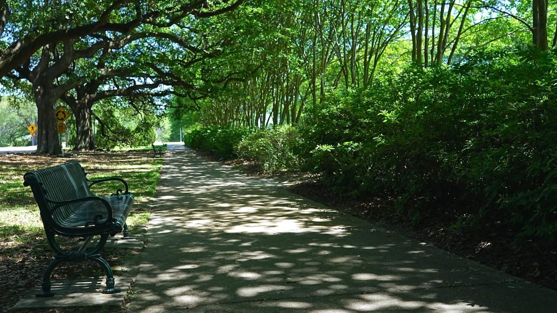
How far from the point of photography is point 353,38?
1542cm

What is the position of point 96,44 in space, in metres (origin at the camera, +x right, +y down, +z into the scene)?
(-8.73, -5.38, 24.02)

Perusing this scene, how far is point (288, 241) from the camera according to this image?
20.8 feet

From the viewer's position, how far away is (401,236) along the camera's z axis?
655cm

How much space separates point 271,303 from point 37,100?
94.3 ft

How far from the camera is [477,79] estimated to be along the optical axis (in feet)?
20.8

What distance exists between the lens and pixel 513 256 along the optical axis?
16.9 ft

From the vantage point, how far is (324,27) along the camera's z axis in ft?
63.4

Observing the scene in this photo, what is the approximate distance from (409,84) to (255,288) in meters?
5.08

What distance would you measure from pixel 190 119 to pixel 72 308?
66.5 metres

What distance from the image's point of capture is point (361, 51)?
85.4 ft

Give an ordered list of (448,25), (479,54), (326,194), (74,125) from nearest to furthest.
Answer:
(479,54)
(326,194)
(448,25)
(74,125)

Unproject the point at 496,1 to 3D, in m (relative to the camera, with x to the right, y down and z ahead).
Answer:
(6.58, -4.67, 15.25)

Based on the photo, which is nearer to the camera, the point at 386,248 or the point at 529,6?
the point at 386,248

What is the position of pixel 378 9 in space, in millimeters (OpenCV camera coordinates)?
(3276, -4853, 16583)

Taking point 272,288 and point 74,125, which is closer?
point 272,288

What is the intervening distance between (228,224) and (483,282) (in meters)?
4.10

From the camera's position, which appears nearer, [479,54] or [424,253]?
[424,253]

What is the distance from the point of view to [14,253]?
5.80m

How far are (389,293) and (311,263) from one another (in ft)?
3.82

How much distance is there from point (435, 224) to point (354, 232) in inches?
42.7

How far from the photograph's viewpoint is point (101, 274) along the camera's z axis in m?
4.85

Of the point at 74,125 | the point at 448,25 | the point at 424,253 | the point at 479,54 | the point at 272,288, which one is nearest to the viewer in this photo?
the point at 272,288
